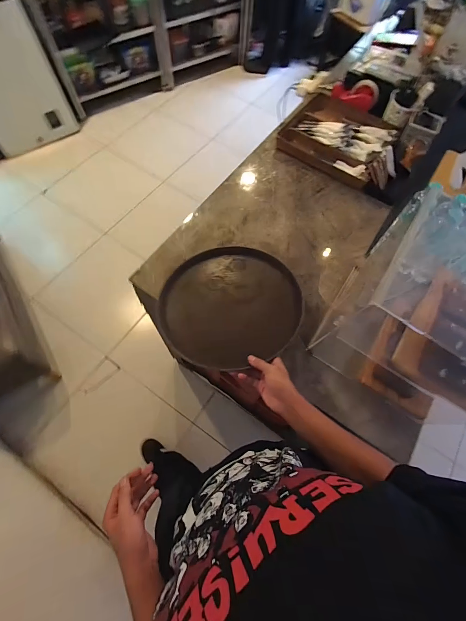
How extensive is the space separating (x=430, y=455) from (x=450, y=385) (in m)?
1.34

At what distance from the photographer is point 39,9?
180.8cm

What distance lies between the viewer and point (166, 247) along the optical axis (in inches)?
32.60

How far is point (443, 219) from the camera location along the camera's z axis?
68.4cm

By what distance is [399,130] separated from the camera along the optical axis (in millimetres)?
1006

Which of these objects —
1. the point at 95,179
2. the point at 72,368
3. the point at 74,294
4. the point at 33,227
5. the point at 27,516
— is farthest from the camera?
the point at 95,179

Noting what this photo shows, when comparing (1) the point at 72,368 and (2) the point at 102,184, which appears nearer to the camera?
(1) the point at 72,368

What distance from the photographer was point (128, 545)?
0.43 m

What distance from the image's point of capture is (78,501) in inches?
50.36

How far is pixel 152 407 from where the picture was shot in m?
1.52

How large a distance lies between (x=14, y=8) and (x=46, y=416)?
2298mm

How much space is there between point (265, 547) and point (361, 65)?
1.40 m

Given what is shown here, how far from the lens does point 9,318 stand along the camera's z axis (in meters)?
1.29

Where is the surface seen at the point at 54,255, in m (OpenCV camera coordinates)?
(-1.350, -0.419, 2.181)

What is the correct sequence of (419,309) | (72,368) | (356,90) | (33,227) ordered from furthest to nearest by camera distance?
1. (33,227)
2. (72,368)
3. (356,90)
4. (419,309)

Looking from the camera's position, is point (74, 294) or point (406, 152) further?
point (74, 294)

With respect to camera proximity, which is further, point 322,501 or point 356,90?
point 356,90

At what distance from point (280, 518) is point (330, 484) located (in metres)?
0.06

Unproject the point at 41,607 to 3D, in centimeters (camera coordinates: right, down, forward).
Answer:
(-51.3, 79.8, 77.2)

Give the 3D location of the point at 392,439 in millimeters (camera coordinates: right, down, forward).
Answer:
(354, 287, 639)

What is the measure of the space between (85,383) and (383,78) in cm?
186.7

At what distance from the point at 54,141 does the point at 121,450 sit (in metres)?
2.33

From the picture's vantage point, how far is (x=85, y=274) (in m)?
1.99
